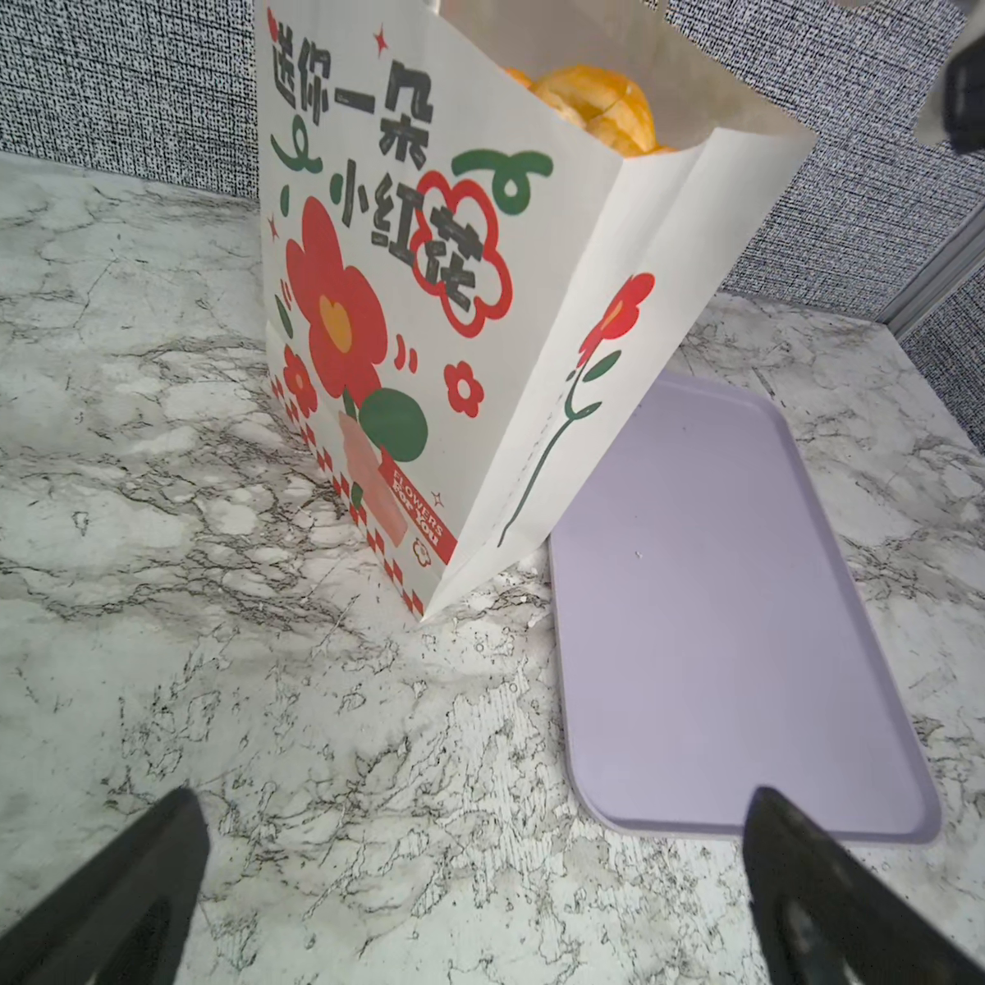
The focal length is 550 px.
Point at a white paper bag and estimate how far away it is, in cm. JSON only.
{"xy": [497, 268], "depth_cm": 18.3}
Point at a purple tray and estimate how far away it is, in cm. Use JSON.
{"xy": [727, 685], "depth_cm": 38.1}
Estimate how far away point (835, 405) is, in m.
0.62
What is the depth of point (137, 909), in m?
0.08
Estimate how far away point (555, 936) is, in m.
0.28
